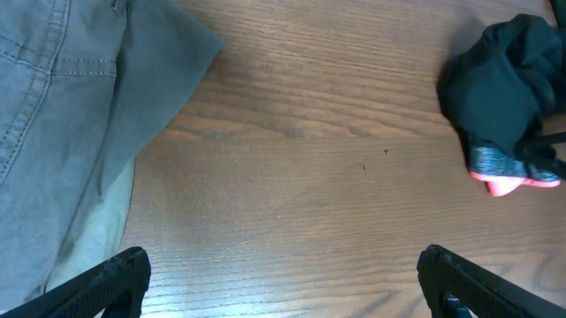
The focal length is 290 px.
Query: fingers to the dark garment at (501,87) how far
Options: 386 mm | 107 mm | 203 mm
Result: 386 mm
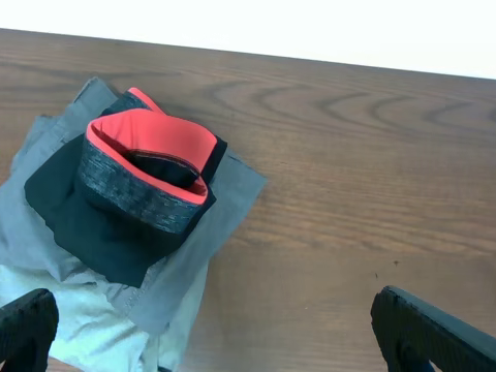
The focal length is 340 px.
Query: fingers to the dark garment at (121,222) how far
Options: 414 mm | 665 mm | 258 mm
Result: 258 mm
